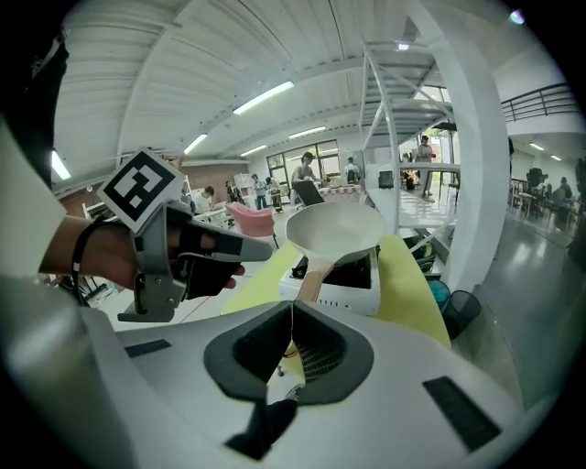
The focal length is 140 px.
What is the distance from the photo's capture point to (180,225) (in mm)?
109

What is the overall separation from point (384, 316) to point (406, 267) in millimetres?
239

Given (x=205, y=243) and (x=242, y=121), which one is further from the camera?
(x=242, y=121)

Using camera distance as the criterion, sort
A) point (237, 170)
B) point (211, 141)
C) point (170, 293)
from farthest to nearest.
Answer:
point (237, 170), point (211, 141), point (170, 293)

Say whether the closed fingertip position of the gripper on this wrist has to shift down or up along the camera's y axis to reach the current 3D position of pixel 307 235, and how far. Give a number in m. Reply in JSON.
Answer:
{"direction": "up", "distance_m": 0.046}

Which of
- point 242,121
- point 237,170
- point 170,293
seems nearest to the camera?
point 170,293

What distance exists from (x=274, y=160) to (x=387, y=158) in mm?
4540

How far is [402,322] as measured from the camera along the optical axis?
25.0 cm

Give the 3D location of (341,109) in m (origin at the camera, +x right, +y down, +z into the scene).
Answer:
(1.397, -3.531, 2.999)

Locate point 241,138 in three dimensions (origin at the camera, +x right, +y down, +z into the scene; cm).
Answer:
(-181.0, -341.7, 421.7)

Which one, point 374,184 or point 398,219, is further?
point 374,184

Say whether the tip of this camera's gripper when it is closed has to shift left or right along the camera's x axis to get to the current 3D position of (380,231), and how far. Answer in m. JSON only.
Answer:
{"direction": "right", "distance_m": 0.252}

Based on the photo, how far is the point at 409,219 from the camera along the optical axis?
0.887 meters

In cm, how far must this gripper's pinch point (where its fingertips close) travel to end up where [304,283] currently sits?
12.9

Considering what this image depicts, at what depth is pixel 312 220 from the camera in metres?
0.529

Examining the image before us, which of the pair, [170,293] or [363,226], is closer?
[170,293]

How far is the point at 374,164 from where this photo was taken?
4429 mm

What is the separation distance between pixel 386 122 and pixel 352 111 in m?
3.233

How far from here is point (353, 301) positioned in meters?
0.278

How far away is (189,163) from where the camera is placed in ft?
13.340

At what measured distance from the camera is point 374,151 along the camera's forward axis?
4.227m

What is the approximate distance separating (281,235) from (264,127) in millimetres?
3646

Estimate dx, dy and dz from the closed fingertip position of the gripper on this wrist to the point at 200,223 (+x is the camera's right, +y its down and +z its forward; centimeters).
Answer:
(-7.9, -6.2, 1.0)

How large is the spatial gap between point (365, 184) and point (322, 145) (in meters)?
2.352

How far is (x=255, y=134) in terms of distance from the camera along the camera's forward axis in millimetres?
4140

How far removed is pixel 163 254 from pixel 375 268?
1.409ft

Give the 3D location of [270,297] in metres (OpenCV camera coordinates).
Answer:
(-0.069, 0.207, 0.425)
